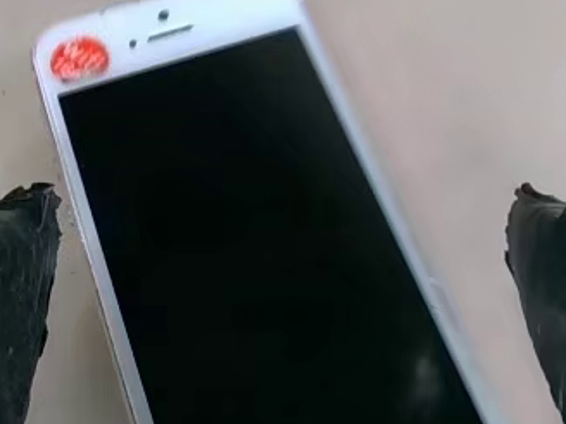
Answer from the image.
Question: What distance separates point (x=114, y=16) from the camera?
Answer: 5.7 inches

Question: What's the range from the camera to point (x=47, y=264)?
Answer: 3.7 inches

Question: Depth of point (x=180, y=71) from the viewer?
Answer: 5.6 inches

Question: the depth at point (x=38, y=61)?
Answer: 5.5 inches

Question: Checking: how far is point (x=180, y=71) from point (x=390, y=316)?
Answer: 2.6 inches

Question: So how far away from us is point (x=390, y=316) in this picture?
Answer: 5.0 inches

